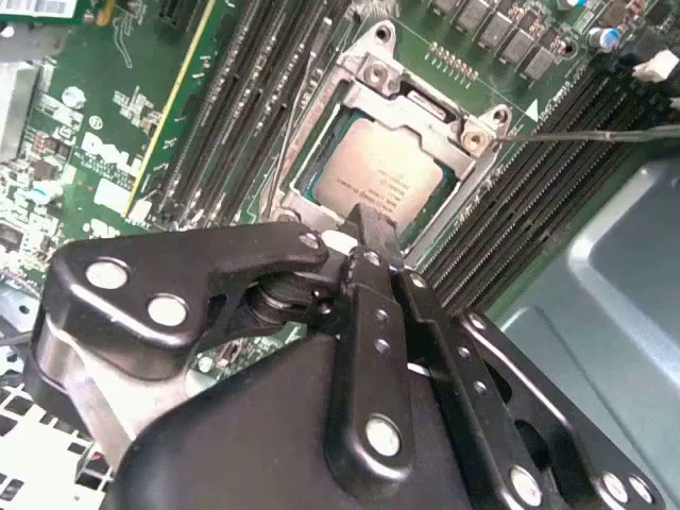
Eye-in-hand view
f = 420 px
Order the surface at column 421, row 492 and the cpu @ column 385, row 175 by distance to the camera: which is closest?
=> the surface at column 421, row 492
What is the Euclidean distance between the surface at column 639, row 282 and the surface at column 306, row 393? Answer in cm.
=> around 14.8 cm
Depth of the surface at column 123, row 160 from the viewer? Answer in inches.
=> around 7.1 in
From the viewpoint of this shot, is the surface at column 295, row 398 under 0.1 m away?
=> yep
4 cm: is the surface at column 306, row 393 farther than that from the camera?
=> yep
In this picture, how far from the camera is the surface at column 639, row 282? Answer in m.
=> around 0.158 m
